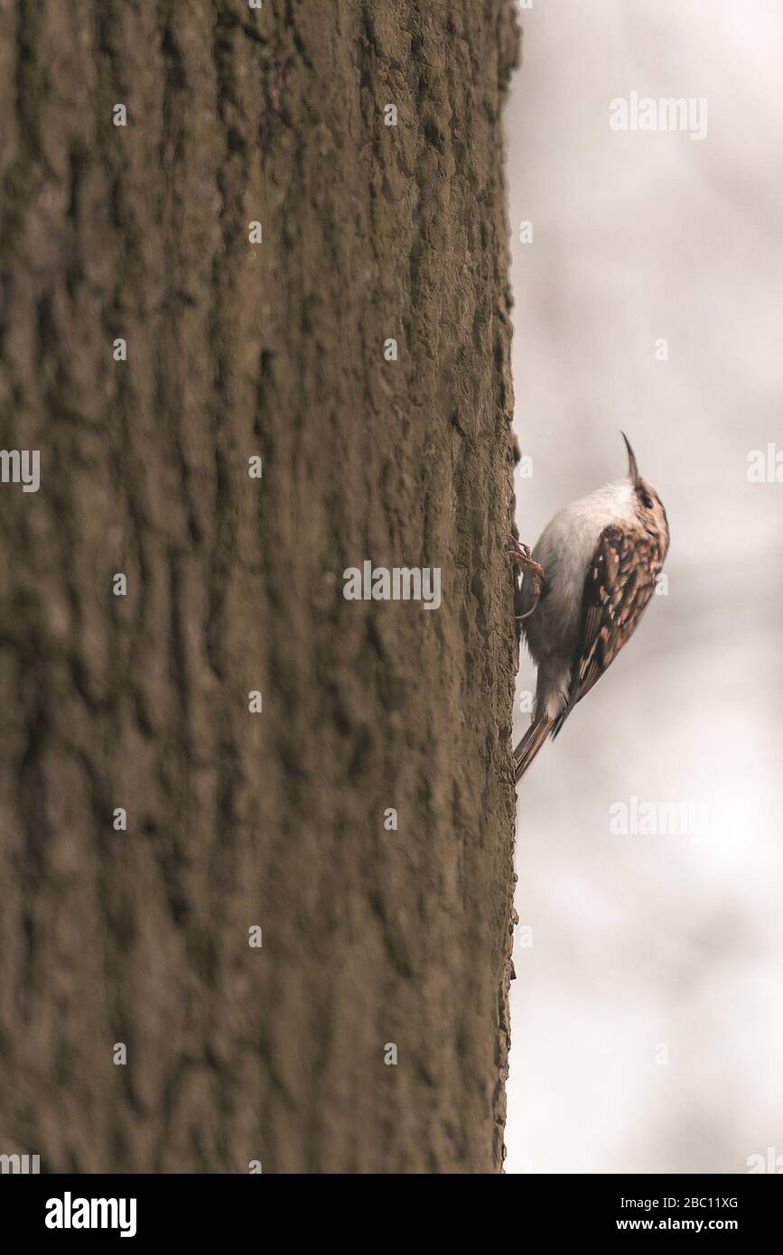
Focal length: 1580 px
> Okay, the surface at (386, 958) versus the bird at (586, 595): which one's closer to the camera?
surface at (386, 958)
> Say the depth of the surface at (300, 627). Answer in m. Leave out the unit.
0.31
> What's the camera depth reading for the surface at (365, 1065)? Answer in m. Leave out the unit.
0.31
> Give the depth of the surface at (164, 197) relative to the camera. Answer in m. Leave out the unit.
0.30
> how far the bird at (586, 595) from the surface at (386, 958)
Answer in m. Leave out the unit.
0.25
